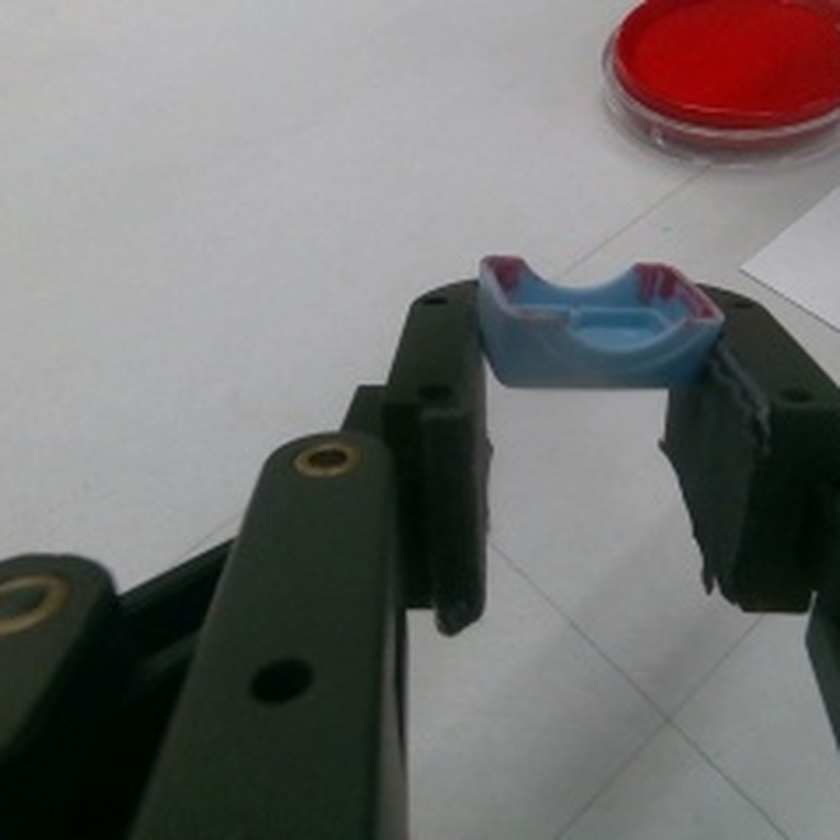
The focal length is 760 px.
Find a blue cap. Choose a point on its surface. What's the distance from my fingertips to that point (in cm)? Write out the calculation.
Where the fingertips would meet: at (562, 387), depth ≈ 10.8 cm
Blue cap: at (593, 327), depth ≈ 7.7 cm
Ahead = object depth − fingertip depth = 7.7 − 10.8 = -3.1 cm
Right of the fingertips ≈ 0.2 cm
Down from the fingertips ≈ -0.5 cm
Total distance = √(ahead² + right² + down²) = √((-3.1)² + 0.2² + (-0.5)²) = 3.1 cm
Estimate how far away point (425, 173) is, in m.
0.23
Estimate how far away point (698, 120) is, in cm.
21.0
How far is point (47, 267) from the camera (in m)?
0.21
